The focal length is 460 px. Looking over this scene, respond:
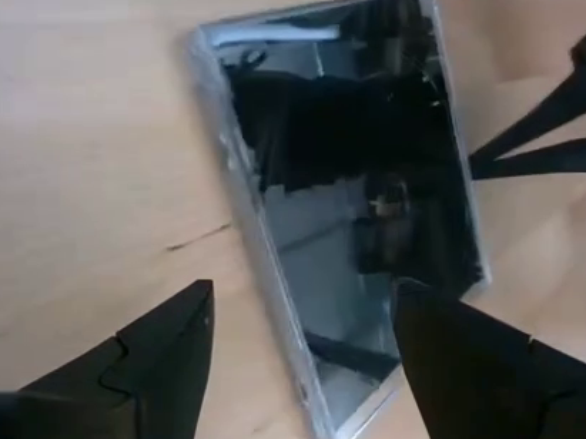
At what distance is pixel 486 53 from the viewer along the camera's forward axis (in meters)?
0.271

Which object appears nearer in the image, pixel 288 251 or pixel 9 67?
pixel 9 67

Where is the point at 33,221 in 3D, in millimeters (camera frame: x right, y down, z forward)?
(-61, 0, 102)

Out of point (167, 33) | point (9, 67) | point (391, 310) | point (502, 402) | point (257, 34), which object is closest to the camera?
point (502, 402)

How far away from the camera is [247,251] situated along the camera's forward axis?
0.147m

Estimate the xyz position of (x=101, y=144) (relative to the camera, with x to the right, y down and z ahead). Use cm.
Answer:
(-4.9, -1.9, 11.3)

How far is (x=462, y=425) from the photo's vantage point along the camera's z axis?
78mm

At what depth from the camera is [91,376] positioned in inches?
2.35

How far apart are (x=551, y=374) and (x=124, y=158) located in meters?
0.101

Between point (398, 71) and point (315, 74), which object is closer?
point (315, 74)

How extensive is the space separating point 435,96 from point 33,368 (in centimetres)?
20.1

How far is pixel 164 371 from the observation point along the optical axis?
68 mm

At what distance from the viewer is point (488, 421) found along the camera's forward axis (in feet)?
0.231

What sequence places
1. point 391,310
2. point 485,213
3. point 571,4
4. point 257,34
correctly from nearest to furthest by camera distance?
point 257,34 < point 391,310 < point 485,213 < point 571,4

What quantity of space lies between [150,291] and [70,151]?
0.139 feet

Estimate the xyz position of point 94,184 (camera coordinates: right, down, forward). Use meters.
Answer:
(-0.050, -0.009, 0.112)

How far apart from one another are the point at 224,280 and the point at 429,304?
6.9 centimetres

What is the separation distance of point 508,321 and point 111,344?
0.268 meters

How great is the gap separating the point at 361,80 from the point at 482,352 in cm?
13.7

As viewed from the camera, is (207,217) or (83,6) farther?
(207,217)

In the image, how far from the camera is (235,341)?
0.471ft

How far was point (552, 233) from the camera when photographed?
339mm

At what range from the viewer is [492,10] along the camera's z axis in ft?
0.912
